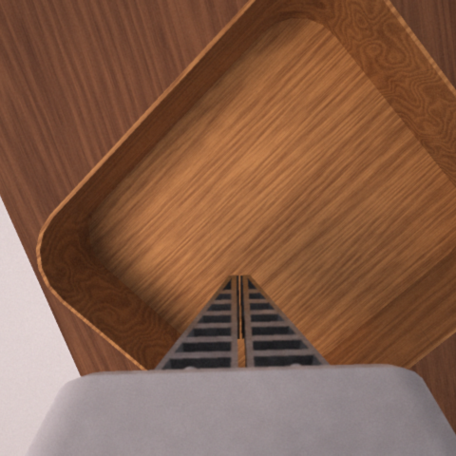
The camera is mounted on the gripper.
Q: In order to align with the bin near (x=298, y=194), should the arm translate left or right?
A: Right.
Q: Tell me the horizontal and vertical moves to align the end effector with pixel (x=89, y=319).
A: 0.093 m left and 0.031 m down.
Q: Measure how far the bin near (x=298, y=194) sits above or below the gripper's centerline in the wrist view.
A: 0.019 m up.
